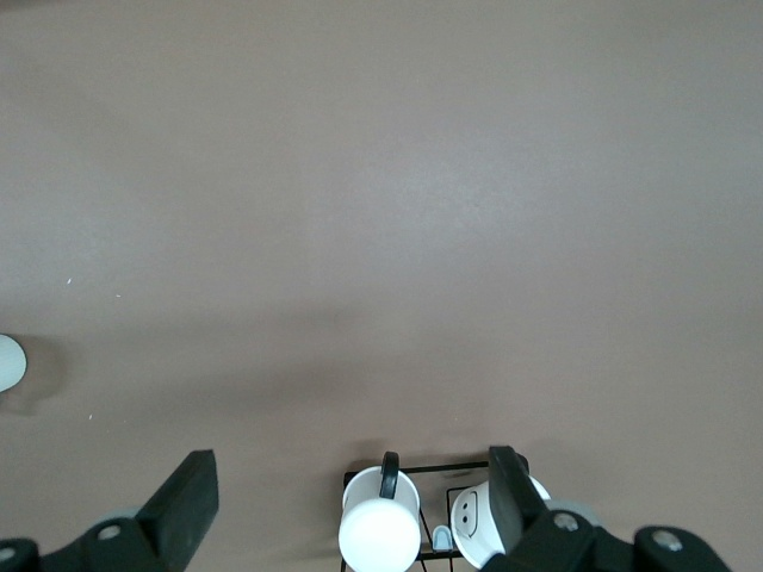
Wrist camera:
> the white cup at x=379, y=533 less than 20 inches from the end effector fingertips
Yes
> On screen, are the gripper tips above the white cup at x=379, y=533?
Yes
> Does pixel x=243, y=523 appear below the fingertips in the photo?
Yes
